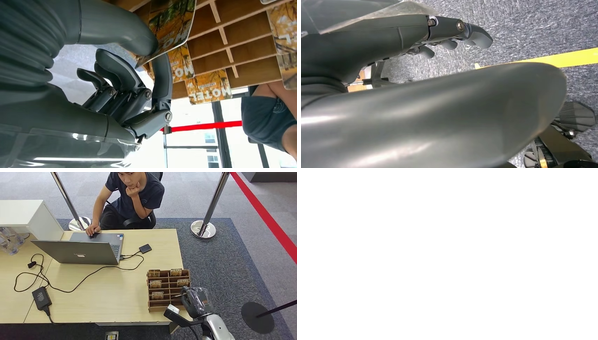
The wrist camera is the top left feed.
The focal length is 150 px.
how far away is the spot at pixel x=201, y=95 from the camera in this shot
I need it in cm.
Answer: 16.3 cm, roughly.
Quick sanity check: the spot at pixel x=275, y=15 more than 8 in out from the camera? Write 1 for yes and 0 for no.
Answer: 0
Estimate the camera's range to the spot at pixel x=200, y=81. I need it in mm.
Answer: Approximately 163 mm.
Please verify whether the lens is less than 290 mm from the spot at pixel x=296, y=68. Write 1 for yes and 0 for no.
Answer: 1
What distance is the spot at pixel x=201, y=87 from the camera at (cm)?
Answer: The spot at pixel x=201, y=87 sits about 16.3 cm away.
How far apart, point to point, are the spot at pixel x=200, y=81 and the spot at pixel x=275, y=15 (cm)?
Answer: That's roughly 8.1 cm.
